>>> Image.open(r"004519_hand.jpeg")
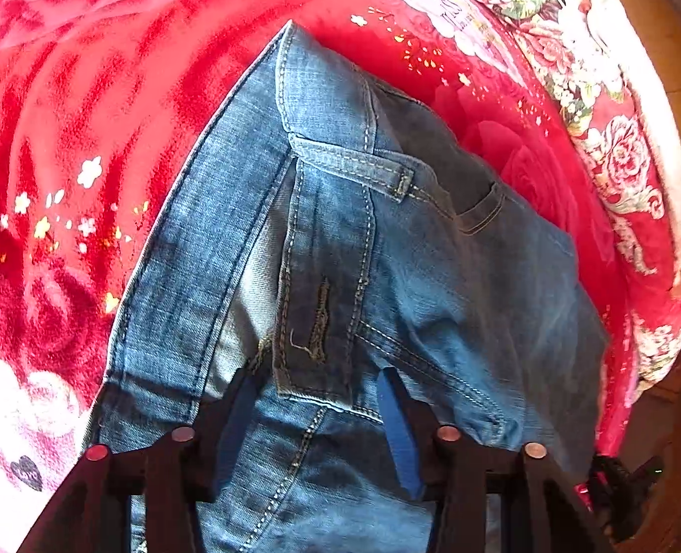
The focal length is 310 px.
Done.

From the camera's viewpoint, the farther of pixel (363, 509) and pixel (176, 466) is pixel (363, 509).
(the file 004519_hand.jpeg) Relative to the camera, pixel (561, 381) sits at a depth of 0.21 metres.
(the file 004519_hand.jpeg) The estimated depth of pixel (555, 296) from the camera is 0.20 metres.
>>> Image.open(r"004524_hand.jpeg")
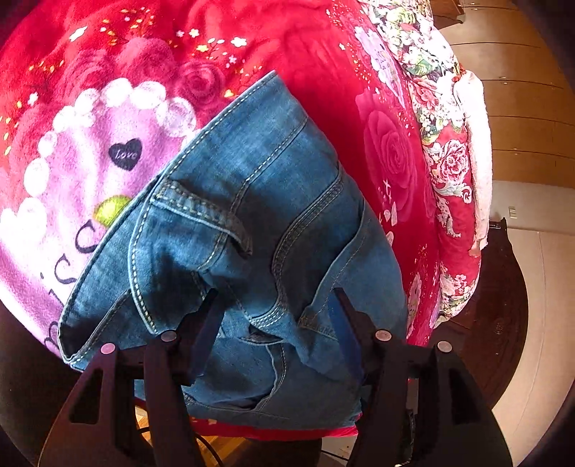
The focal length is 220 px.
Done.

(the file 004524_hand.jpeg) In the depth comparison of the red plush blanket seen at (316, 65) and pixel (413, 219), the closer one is the red plush blanket seen at (316, 65).
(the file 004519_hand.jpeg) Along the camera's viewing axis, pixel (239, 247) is 0.11 metres out.
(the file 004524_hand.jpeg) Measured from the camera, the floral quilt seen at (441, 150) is 0.45 metres away.
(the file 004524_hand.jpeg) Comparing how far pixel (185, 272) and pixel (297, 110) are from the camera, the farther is pixel (297, 110).
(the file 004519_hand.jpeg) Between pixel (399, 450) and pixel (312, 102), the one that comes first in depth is pixel (399, 450).
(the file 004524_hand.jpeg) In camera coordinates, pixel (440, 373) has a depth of 0.05 metres.
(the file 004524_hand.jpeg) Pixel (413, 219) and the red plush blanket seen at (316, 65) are 0.38 metres apart.
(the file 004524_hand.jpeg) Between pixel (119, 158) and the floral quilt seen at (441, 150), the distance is 0.67 metres.
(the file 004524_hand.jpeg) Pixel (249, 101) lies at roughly 0.12 metres from the camera.
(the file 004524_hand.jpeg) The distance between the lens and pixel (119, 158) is 0.09 metres.
